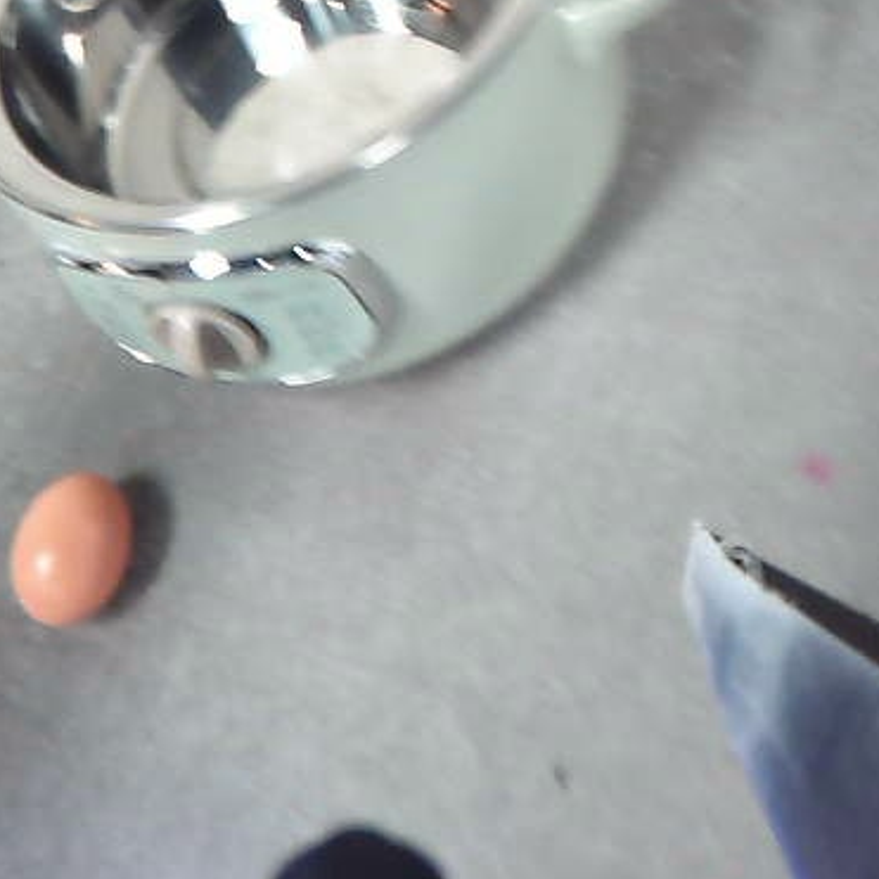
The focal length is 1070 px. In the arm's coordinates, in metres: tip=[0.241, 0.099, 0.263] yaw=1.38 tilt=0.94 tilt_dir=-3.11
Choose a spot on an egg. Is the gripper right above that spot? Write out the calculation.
Egg: pixel (72, 548)
Spot straight below the gripper: (565, 821)
Error right in the image ≈ -0.169 m
Error up in the image ≈ 0.096 m
Image right, in the arm's axes = (cos(yaw), sin(yaw)) = (cos(1.38), sin(1.38)) = (0.190, 0.982)
Image up, in the arm's axes = (-sin(yaw), cos(yaw)) = (-0.982, 0.190)
Move = error right × image right + error up × image up = -0.169 × (0.190, 0.982) + 0.096 × (-0.982, 0.190) = (-0.126, -0.148) m
Target = tip + move = (0.241, 0.099) + (-0.126, -0.148) = (0.115, -0.049) m
Length of the move = √((-0.126)² + (-0.148)²) = 0.194 m
Lined up (within 0.02 m)? 0.194 ≥ 0.02, so no
